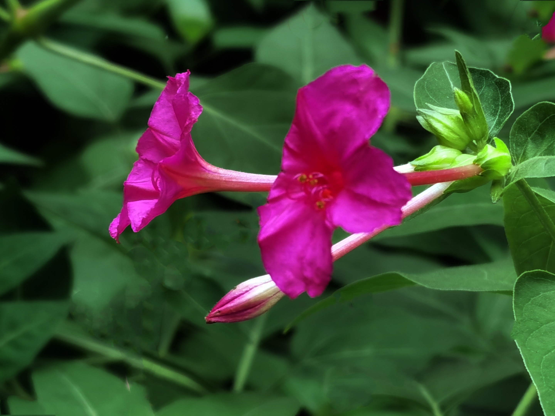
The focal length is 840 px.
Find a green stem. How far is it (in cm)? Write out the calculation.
Position in the image: (129, 359)
Opposite edges: (57, 331), (206, 390)
Size in pixels = sqrt((206 - 57)^2 + (390 - 331)^2) = 160 px
Physical size ≈ 3.4 cm
Distance from the camera = focal length * physical size / size in pixels = 840 * 3.4 / 160 = 17.9 cm
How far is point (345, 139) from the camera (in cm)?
11.0
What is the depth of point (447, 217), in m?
0.148
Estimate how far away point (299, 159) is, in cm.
11.4
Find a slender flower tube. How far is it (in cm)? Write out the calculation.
Position in the image: (270, 293)
Opposite edges: (207, 321), (451, 182)
Size in pixels = sqrt((451 - 207)^2 + (321 - 182)^2) = 281 px
Physical size ≈ 4.0 cm
Distance from the camera = focal length * physical size / size in pixels = 840 * 4.0 / 281 = 12.0 cm
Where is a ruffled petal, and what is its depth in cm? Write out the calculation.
Position in the image: (157, 152)
Opposite edges: (116, 237), (187, 71)
Size in pixels = sqrt((187 - 116)^2 + (237 - 71)^2) = 181 px
Physical size ≈ 2.7 cm
Distance from the camera = focal length * physical size / size in pixels = 840 * 2.7 / 181 = 12.5 cm
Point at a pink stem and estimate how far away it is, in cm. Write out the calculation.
Position in the image: (267, 179)
Opposite edges: (205, 177), (480, 171)
Size in pixels = sqrt((480 - 205)^2 + (177 - 171)^2) = 275 px
Physical size ≈ 4.1 cm
Distance from the camera = focal length * physical size / size in pixels = 840 * 4.1 / 275 = 12.5 cm
